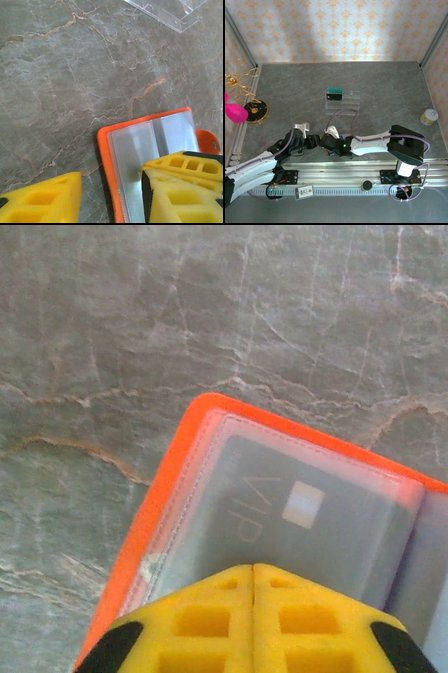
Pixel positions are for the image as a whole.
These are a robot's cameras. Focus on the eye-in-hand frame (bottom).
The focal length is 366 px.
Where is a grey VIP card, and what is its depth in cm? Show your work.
Pixel: (298, 514)
Endpoints: (189, 513), (388, 593)
Span in pixels = sqrt((388 - 189)^2 + (593 - 513)^2) = 214 px
Actual span: about 5.9 cm
Depth = focal length * actual span / span in pixels = 366 * 5.9 / 214 = 10.1 cm
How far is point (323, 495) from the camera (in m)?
0.10
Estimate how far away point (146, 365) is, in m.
0.12
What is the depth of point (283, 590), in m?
0.08
